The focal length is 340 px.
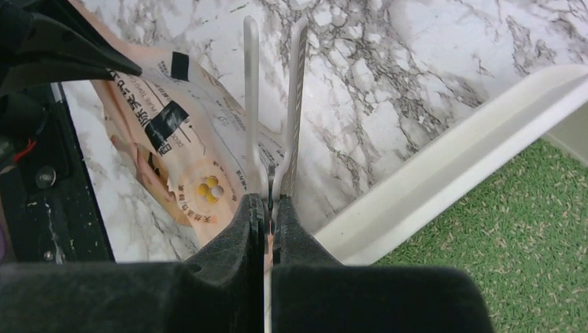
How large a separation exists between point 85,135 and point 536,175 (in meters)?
0.530

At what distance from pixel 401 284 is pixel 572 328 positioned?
0.404 m

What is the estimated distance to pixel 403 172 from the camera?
0.292 meters

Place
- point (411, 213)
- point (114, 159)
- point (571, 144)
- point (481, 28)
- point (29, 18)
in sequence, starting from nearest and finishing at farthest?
point (29, 18) < point (411, 213) < point (571, 144) < point (481, 28) < point (114, 159)

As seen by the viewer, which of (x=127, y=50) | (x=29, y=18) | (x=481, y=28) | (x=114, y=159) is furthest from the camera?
(x=114, y=159)

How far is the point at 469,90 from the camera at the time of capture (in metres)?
0.377

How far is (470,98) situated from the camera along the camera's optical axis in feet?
1.231

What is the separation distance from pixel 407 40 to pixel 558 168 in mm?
204

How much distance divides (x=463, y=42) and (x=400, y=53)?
7.0 cm

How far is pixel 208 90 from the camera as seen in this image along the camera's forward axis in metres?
0.327

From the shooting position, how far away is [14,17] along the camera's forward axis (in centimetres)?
16.3

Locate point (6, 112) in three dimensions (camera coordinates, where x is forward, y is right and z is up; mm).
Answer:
(399, -348, 66)

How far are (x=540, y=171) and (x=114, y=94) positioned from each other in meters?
0.402

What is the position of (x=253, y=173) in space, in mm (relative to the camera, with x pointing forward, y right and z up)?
(150, -18, -3)

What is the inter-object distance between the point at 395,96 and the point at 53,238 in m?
0.458

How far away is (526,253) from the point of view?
33.5cm

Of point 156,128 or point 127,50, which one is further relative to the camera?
point 127,50

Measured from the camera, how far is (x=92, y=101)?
0.453 meters

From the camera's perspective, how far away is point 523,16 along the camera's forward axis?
1.245 ft

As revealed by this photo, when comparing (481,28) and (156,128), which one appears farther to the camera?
(481,28)

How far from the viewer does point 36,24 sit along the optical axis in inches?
6.79

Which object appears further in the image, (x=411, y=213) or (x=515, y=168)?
(x=515, y=168)

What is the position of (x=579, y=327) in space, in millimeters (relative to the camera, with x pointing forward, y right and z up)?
(322, 263, -148)
